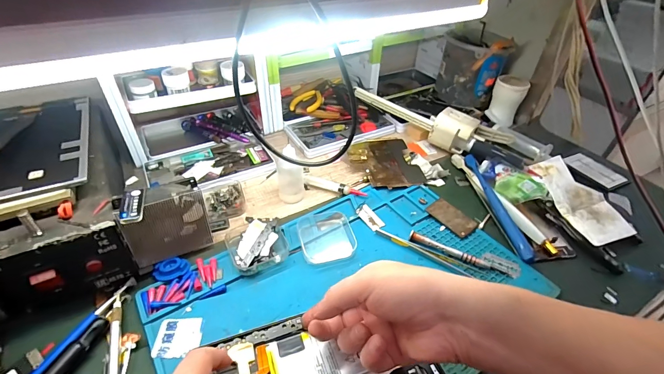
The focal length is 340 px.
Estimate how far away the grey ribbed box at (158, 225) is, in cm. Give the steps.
Edge pixels: (119, 230), (205, 208)
Real span ≈ 9.7 cm
Span in the image = sqrt((205 - 119)^2 + (230 - 208)^2) = 89 px
Depth = focal length * real span / span in the image = 340 * 9.7 / 89 = 37.1 cm
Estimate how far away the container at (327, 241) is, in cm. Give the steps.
Edge pixels: (300, 245), (354, 234)
Real span ≈ 6.7 cm
Span in the image = sqrt((354 - 300)^2 + (245 - 234)^2) = 55 px
Depth = focal length * real span / span in the image = 340 * 6.7 / 55 = 41.4 cm
